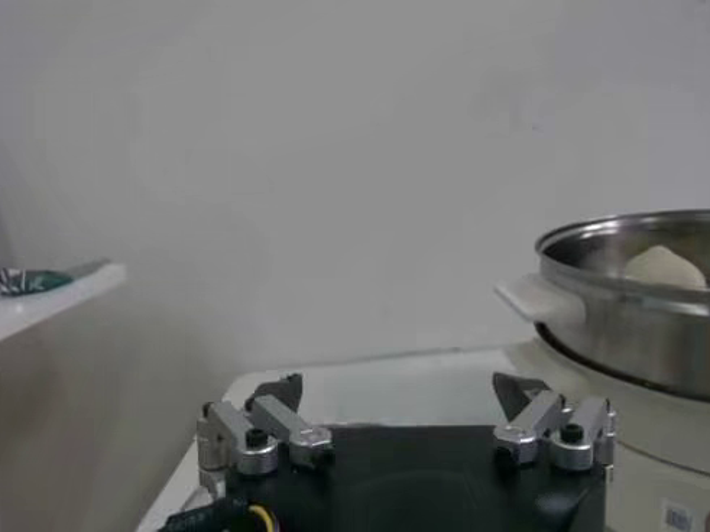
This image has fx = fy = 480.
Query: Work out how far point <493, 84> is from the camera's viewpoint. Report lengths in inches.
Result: Roughly 25.5 inches from the viewpoint.
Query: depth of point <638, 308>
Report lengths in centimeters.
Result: Approximately 29.9 centimeters.
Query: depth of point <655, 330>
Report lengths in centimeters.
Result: Close to 29.3 centimeters.
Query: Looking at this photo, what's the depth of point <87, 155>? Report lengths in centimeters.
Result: It's about 70.6 centimeters away.
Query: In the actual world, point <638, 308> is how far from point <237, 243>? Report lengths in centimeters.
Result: ~55.9 centimeters
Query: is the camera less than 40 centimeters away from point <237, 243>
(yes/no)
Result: no
